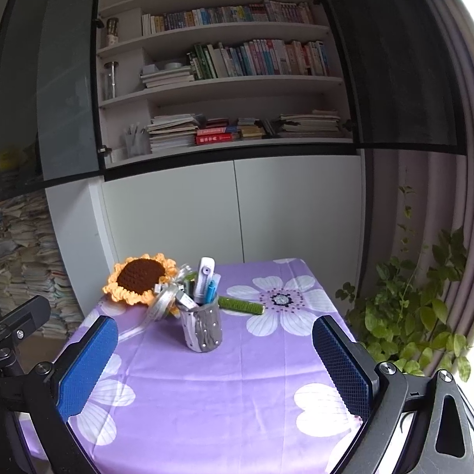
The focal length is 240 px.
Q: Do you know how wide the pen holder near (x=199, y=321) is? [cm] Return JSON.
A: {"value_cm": 6.3}
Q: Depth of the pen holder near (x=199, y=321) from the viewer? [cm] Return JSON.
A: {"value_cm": 36.9}
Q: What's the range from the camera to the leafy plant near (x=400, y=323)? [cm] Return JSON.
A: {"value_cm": 50.3}
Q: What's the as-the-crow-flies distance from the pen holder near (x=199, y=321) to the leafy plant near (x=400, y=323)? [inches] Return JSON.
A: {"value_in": 22.5}
